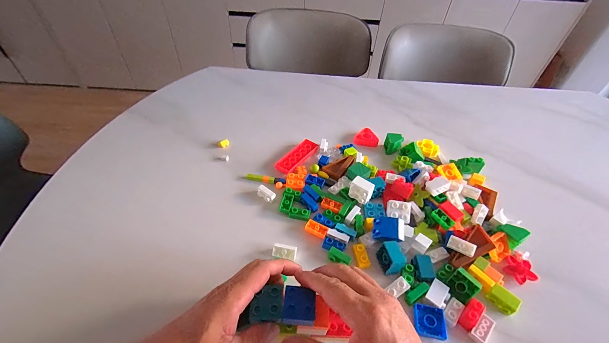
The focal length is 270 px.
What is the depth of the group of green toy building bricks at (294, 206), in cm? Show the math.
Edge pixels: (279, 204), (310, 211)
Actual span: about 5.0 cm
Span in pixels = sqrt((310 - 279)^2 + (211 - 204)^2) = 32 px
Depth = focal length * actual span / span in pixels = 270 * 5.0 / 32 = 42.2 cm
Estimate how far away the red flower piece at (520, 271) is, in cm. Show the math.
Edge pixels: (506, 257), (536, 281)
Actual span: about 5.2 cm
Span in pixels = sqrt((536 - 506)^2 + (281 - 257)^2) = 38 px
Depth = focal length * actual span / span in pixels = 270 * 5.2 / 38 = 36.9 cm
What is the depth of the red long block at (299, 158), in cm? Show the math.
Edge pixels: (278, 171), (314, 142)
Actual span: about 8.6 cm
Span in pixels = sqrt((314 - 278)^2 + (171 - 142)^2) = 46 px
Depth = focal length * actual span / span in pixels = 270 * 8.6 / 46 = 50.5 cm
